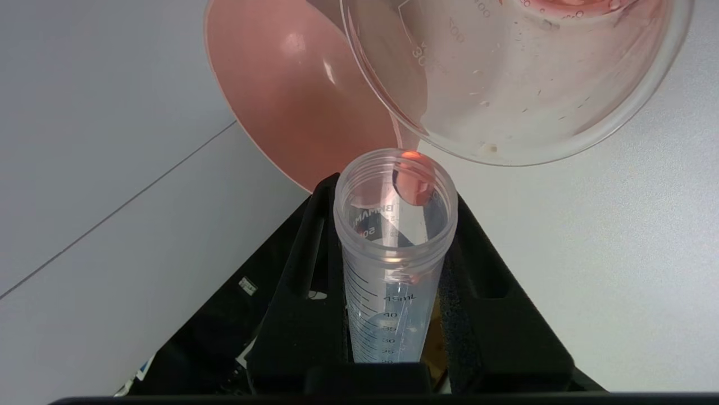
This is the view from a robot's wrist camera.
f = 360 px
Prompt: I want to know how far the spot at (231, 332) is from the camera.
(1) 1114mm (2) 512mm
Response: (1)

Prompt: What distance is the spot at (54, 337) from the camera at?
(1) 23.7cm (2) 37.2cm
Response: (2)

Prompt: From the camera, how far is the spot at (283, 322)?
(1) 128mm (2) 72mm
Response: (2)

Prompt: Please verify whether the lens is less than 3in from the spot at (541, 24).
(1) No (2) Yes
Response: (1)

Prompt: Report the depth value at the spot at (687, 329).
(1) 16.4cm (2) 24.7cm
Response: (2)

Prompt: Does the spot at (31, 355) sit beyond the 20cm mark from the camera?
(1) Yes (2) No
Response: (1)

